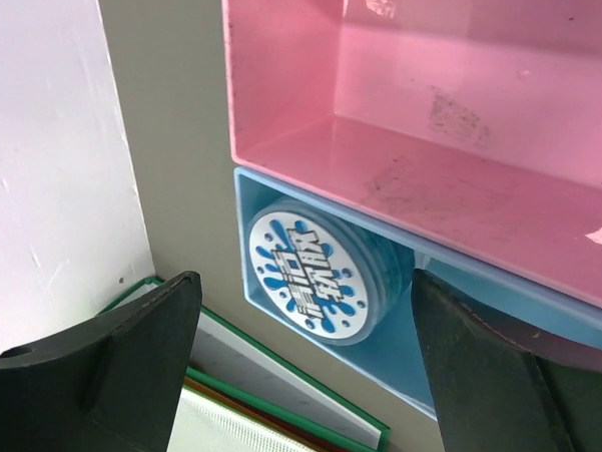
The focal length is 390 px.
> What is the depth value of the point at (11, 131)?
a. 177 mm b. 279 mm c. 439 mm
b
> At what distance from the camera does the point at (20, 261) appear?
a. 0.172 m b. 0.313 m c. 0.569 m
b
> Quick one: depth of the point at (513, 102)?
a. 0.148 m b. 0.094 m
a
